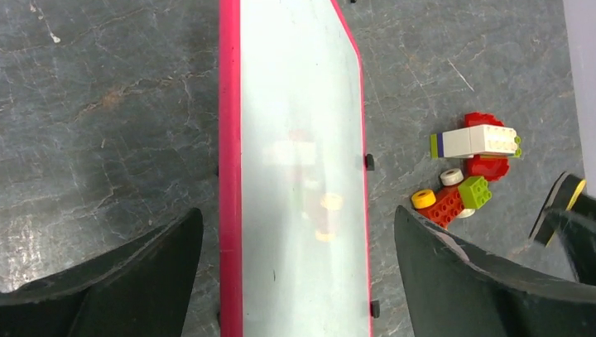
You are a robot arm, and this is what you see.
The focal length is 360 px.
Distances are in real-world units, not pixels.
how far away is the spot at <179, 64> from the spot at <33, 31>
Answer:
around 10.5cm
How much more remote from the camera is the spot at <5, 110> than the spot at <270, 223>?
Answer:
around 11.2cm
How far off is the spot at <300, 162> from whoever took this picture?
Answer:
around 17.9cm
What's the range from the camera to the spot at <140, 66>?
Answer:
around 29.9cm
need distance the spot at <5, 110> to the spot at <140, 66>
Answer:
around 9.9cm
